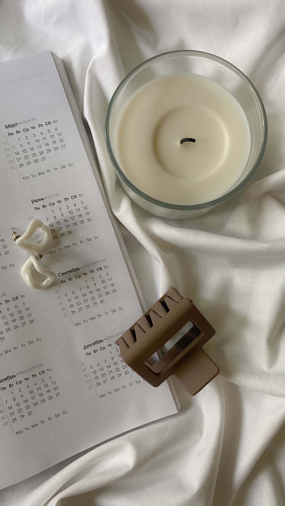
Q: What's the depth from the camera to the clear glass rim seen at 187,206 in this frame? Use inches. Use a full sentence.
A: In this image, the depth of the clear glass rim seen at 187,206 is roughly 10.2 inches.
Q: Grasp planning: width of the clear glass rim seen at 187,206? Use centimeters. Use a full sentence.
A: The clear glass rim seen at 187,206 is roughly 8.5 centimeters across.
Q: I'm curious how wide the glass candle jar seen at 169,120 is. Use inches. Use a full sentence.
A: To grasp the glass candle jar seen at 169,120, the gripper must open about 3.6 inches.
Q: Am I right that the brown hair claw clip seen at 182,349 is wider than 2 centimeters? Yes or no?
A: yes
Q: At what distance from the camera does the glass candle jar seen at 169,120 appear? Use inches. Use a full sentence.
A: The depth of the glass candle jar seen at 169,120 is 10.8 inches.
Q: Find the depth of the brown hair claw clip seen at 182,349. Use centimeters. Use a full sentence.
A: The distance from the camera to the brown hair claw clip seen at 182,349 is 27.7 centimeters.
